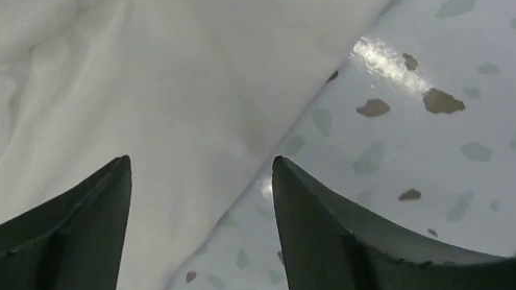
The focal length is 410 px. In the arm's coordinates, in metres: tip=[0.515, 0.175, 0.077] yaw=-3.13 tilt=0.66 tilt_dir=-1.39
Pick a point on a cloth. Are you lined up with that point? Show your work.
Cloth: at (69, 15)
Spot straight below the gripper: (216, 129)
Gap right in the image ≈ -0.071 m
Gap up in the image ≈ 0.056 m
Image right, in the arm's axes = (cos(yaw), sin(yaw)) = (cos(-3.13), sin(-3.13)) = (-1.000, -0.012)
Image up, in the arm's axes = (-sin(yaw), cos(yaw)) = (0.012, -1.000)
Move = gap right × image right + gap up × image up = -0.071 × (-1.000, -0.012) + 0.056 × (0.012, -1.000) = (0.072, -0.055) m
Target = tip + move = (0.515, 0.175) + (0.072, -0.055) = (0.587, 0.120) m
Distance to move = √(0.072² + (-0.055)²) = 0.091 m
Lined up (within 0.02 m)? 0.091 ≥ 0.02, so no
